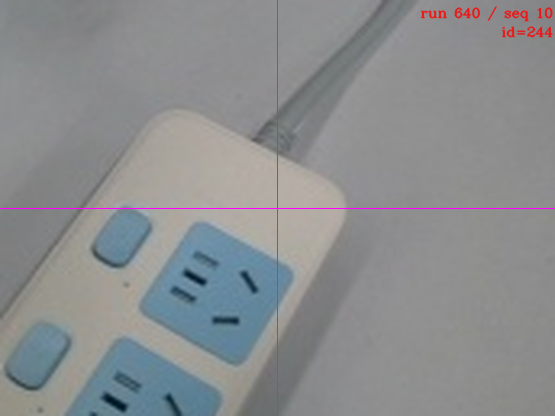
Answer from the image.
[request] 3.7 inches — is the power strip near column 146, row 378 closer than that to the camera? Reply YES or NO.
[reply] NO
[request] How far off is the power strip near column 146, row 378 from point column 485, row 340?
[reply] 4.5 inches
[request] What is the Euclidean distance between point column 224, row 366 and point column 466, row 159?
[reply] 5.1 inches
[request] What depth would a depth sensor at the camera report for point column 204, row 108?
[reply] 10.6 inches
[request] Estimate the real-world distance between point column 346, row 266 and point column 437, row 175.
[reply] 2.0 inches
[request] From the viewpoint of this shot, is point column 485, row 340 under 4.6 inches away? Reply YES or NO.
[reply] NO
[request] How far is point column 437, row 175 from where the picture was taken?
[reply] 10.4 inches
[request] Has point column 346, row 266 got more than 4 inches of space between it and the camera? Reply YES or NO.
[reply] YES
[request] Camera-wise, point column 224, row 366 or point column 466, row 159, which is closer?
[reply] Point column 224, row 366
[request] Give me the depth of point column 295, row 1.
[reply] 11.6 inches
